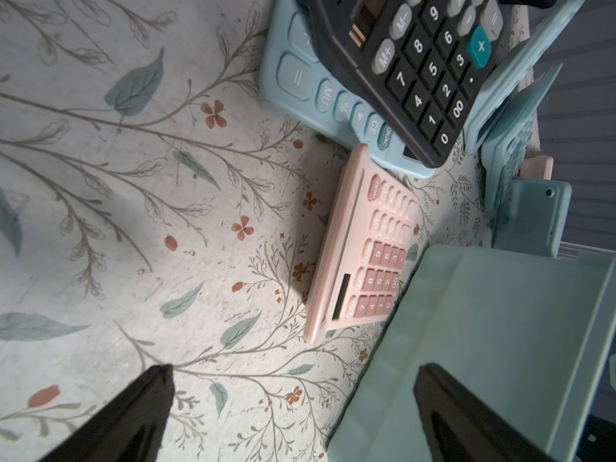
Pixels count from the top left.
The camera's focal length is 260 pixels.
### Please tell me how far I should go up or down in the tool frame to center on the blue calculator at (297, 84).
Go 9 cm up.

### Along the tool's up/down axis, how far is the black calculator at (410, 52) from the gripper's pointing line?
Move 11 cm up.

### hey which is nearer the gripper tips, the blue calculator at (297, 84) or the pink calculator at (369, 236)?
The pink calculator sits closer.

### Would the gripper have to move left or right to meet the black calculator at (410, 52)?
The black calculator at (410, 52)? right.

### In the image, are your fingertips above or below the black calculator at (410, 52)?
The fingertips appear below the black calculator at (410, 52) in the image.

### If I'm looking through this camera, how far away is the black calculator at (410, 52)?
Estimated at 15 cm.

